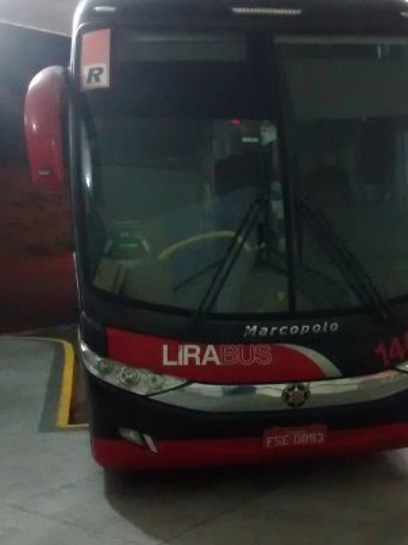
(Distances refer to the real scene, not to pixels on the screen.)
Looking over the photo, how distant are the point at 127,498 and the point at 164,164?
210 cm

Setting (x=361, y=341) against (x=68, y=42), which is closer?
(x=361, y=341)

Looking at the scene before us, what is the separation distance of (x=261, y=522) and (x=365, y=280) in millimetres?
1550

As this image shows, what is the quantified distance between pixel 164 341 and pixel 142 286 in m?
0.36

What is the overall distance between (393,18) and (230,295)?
6.69ft

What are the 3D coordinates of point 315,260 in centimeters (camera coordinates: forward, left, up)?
(493, -66, 7)

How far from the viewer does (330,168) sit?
199 inches

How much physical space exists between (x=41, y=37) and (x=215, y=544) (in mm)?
11019

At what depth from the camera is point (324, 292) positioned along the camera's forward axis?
491 centimetres

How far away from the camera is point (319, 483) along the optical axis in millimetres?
5458

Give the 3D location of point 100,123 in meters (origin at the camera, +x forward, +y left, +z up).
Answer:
(5.06, 0.61, 0.88)

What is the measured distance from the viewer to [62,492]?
540cm

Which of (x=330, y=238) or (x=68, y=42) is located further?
(x=68, y=42)

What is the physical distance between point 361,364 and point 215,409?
89cm

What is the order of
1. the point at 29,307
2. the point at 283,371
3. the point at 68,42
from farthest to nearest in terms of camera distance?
the point at 29,307, the point at 68,42, the point at 283,371

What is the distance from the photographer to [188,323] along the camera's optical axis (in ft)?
15.7

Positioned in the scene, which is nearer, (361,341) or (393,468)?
(361,341)

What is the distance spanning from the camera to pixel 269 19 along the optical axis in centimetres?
515

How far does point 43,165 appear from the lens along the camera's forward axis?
5.24 m

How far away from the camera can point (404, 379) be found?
4.94 meters

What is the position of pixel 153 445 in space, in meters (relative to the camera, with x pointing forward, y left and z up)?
(4.89, 0.30, -1.01)

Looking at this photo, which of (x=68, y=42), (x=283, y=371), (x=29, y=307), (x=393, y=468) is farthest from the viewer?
(x=29, y=307)

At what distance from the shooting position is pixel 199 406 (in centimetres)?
478
